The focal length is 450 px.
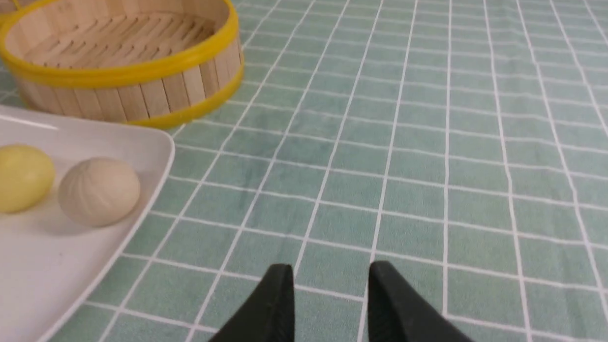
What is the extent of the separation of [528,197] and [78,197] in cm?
32.8

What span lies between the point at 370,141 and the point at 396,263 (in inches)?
5.40

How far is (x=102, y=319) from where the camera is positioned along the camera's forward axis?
0.886ft

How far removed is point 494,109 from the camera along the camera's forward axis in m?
0.441

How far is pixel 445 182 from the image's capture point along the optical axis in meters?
0.361

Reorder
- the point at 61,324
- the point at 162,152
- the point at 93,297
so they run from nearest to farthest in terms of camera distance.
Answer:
the point at 61,324 → the point at 93,297 → the point at 162,152

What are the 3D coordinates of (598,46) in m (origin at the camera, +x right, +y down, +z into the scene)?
(0.359, -0.151, 0.541)

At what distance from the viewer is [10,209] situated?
1.053 ft

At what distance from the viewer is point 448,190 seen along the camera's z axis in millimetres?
354

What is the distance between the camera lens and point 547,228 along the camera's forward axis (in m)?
0.323

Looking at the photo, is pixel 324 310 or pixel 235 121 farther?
pixel 235 121

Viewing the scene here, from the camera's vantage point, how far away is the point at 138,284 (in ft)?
0.948

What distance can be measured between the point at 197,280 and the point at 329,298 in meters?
0.087

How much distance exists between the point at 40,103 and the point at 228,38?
0.177 metres

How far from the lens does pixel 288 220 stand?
33.0cm

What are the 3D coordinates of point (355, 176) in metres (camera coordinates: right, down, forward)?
(0.042, 0.005, 0.367)

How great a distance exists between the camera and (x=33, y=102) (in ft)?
1.346

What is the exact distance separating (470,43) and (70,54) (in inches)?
17.94

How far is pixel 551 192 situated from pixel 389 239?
0.143 m

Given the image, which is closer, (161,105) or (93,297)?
(93,297)

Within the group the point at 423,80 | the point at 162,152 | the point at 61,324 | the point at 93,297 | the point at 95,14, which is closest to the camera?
the point at 61,324

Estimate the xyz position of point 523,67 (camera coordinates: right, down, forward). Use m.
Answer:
(0.248, -0.117, 0.504)

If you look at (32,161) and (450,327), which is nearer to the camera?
(450,327)
